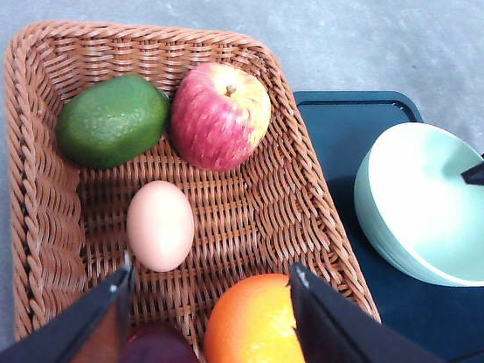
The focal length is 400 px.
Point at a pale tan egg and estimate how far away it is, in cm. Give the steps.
Location: (161, 224)
Edges: (160, 181), (160, 271)
Apparent size = 271 - 181 = 90 px
Real size ~ 5.8 cm
Depth = focal length * real size / apparent size = 400 * 5.8 / 90 = 25.8 cm
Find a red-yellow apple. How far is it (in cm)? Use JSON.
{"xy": [220, 108], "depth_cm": 25.9}
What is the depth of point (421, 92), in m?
0.46
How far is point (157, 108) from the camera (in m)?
0.27
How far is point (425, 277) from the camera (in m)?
0.30
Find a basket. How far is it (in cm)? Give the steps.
Location: (266, 213)
Edges: (184, 29), (197, 353)
Apparent size = sqrt((197 - 184)**2 + (353 - 29)**2) = 324 px
Real size ~ 23.1 cm
Depth = focal length * real size / apparent size = 400 * 23.1 / 324 = 28.5 cm
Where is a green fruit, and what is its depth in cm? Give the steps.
Location: (114, 120)
Edges: (61, 149), (164, 93)
Apparent size = sqrt((164 - 61)**2 + (149 - 93)**2) = 117 px
Real size ~ 8.0 cm
Depth = focal length * real size / apparent size = 400 * 8.0 / 117 = 27.4 cm
